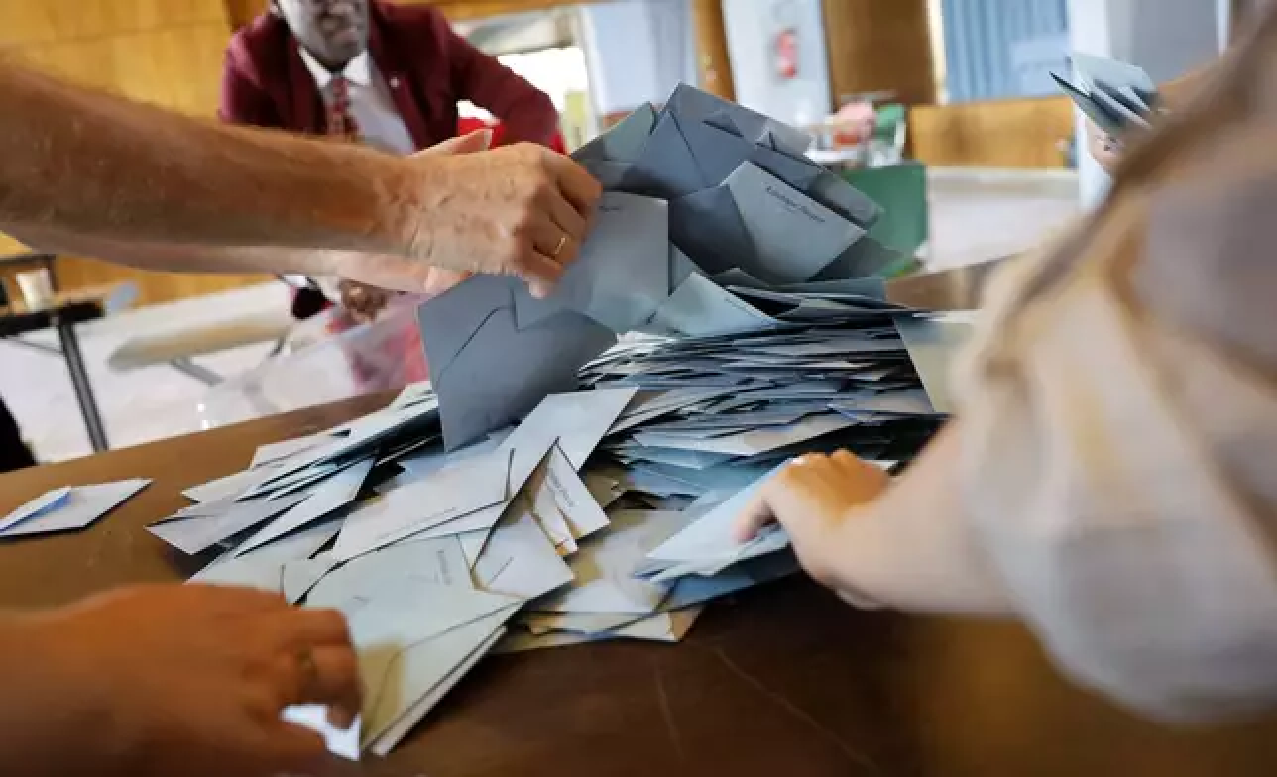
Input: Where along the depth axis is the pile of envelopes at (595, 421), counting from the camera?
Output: 110.6 centimeters.
